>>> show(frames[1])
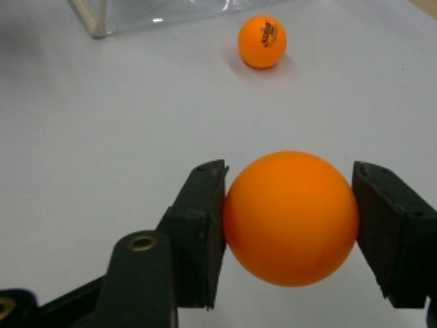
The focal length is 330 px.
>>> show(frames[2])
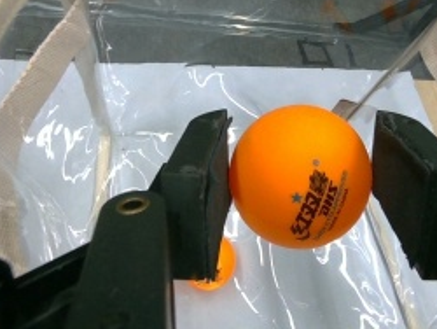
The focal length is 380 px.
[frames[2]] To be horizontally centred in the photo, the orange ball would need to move left.
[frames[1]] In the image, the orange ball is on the right.
